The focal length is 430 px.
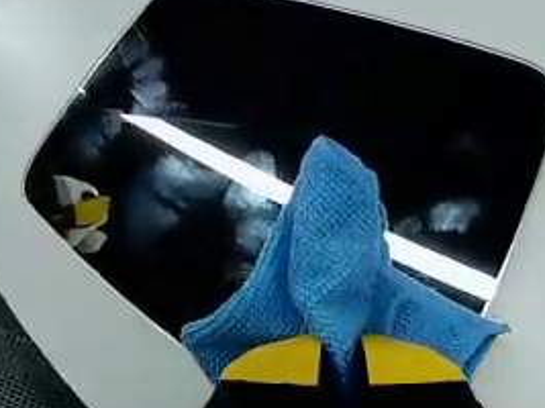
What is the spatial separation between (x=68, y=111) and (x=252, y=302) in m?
0.181

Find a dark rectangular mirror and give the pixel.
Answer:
(317, 119)

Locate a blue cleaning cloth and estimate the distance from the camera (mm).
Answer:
(337, 241), 108 mm

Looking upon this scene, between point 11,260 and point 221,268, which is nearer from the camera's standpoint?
point 221,268

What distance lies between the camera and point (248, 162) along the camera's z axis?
0.574 ft

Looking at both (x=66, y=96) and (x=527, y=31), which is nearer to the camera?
(x=527, y=31)

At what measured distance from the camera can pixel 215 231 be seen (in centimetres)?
16.9

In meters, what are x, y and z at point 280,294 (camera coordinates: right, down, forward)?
(0.002, 0.025, 0.114)

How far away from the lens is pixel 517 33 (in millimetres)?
160

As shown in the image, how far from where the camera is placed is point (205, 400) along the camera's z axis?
0.490 ft

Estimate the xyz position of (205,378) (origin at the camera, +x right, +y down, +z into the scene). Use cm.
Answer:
(-2.6, 6.7, 15.3)

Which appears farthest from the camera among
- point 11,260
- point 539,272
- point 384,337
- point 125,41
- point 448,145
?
point 125,41

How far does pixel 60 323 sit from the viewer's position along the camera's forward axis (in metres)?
0.184

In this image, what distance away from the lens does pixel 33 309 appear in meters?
0.193

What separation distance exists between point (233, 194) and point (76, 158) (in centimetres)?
10.0

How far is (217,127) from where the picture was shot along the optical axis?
0.187 m

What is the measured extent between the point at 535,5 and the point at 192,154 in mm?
178

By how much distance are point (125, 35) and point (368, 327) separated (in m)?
0.221

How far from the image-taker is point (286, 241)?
0.116 m
